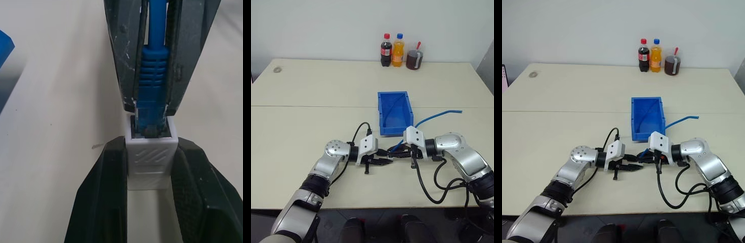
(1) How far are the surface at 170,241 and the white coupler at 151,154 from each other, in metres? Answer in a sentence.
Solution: Measured point to point, the surface at 170,241 and the white coupler at 151,154 are 0.037 m apart.
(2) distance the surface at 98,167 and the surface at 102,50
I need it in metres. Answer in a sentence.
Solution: The real-world distance between the surface at 98,167 and the surface at 102,50 is approximately 0.146 m.
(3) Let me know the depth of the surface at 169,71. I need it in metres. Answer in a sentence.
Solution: In camera coordinates, the surface at 169,71 has a depth of 0.063 m.
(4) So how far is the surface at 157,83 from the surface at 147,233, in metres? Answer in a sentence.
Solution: The vector from the surface at 157,83 to the surface at 147,233 has a length of 0.062 m.
